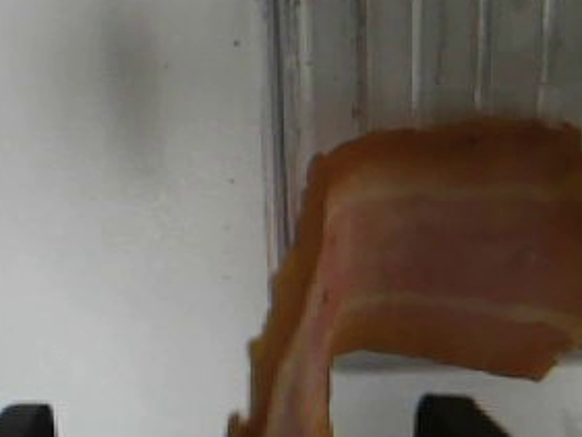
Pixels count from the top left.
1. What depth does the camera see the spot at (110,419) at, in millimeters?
200 millimeters.
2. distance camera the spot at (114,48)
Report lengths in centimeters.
17.4 centimeters.
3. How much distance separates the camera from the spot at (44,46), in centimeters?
17.3 centimeters.
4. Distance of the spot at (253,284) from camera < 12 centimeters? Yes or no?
No.
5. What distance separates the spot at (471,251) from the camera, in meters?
0.183 meters.
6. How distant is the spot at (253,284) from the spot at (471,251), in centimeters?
4.0 centimeters.
